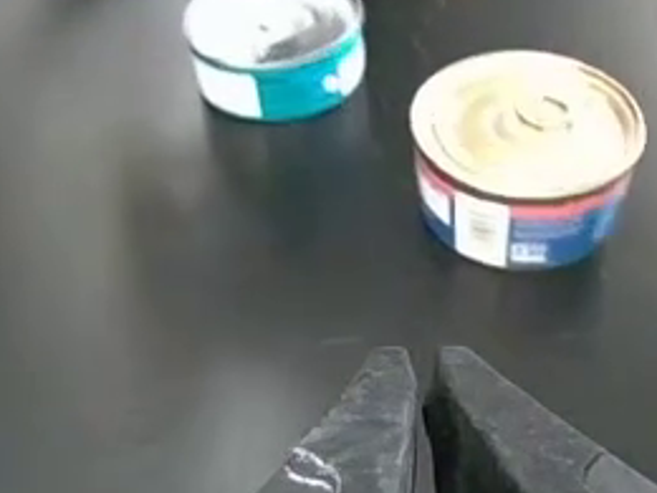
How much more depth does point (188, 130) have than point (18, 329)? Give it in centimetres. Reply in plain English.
It's 7.8 cm farther away.
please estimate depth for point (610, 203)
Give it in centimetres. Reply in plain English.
29.5 cm, roughly.
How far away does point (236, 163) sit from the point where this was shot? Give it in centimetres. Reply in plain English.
Approximately 37.1 cm.
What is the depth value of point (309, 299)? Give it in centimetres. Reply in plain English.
The camera is 31.3 cm from point (309, 299).
